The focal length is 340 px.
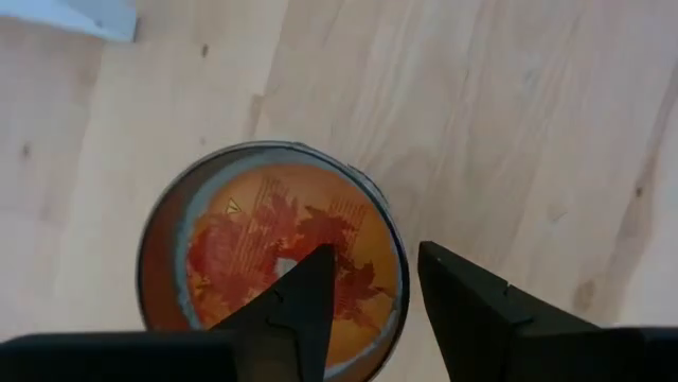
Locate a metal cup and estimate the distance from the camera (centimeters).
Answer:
[244,244], 10.0 centimeters

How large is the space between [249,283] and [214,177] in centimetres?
3.3

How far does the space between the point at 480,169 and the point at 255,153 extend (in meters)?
0.121

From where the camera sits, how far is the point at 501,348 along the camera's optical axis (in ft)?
0.199

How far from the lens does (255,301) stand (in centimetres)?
6.8

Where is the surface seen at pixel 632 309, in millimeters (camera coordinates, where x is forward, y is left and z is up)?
(171, -147, -58)

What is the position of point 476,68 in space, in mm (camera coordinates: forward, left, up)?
(170, -67, 63)

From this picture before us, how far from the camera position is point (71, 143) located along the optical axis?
186mm

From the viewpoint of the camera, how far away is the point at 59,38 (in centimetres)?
18.3

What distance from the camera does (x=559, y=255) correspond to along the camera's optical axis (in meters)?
0.172

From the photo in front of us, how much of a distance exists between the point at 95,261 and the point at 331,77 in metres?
0.163

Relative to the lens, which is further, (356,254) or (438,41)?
(438,41)

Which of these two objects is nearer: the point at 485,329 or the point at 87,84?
the point at 485,329

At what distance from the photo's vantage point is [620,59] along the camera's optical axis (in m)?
0.166

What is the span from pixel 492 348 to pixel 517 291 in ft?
0.049

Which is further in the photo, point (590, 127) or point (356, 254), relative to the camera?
point (590, 127)

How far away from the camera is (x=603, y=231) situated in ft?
0.558

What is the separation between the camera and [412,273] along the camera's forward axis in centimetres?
17.7
